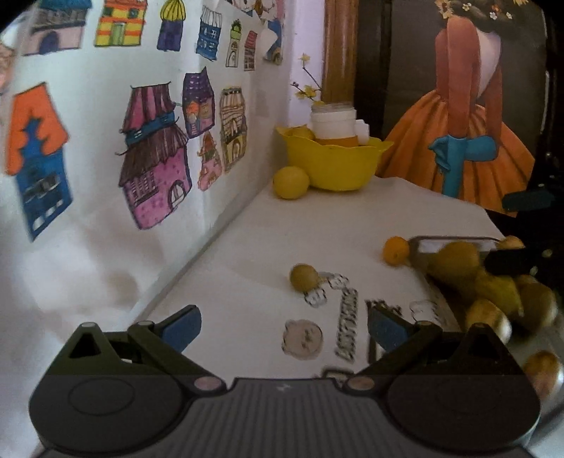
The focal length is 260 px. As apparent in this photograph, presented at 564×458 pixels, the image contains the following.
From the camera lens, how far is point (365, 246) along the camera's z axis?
1.096 ft

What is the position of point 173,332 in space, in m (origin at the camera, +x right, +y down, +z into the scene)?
(-0.049, 0.039, 0.104)

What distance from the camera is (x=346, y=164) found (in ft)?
1.37

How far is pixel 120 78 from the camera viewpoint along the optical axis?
0.398ft

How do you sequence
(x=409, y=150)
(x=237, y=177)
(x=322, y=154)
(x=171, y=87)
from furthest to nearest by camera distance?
1. (x=409, y=150)
2. (x=322, y=154)
3. (x=237, y=177)
4. (x=171, y=87)

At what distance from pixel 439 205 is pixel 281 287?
41.3 centimetres

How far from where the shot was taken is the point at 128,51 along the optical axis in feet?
0.38

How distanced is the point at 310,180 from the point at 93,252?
384mm

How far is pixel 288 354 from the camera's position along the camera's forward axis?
0.636ft

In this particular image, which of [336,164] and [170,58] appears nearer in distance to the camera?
[170,58]

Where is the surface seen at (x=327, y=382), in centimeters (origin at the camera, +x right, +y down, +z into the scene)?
(1.1, 3.5, 6.0)

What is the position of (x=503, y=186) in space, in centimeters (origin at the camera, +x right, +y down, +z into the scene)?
(77.8, -20.6, 66.6)

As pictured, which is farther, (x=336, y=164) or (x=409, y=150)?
(x=409, y=150)

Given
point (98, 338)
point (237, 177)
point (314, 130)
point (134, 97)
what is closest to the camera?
point (98, 338)

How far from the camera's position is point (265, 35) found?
0.29 m

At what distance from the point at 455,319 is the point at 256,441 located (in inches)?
9.59

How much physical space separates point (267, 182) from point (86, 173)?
14.68 inches

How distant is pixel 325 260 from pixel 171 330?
22.5 centimetres

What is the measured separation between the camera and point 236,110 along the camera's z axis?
0.30 metres

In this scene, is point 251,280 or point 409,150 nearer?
point 251,280

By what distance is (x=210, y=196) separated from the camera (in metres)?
0.27

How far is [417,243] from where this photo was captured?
12.80 inches

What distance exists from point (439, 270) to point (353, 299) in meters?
0.10
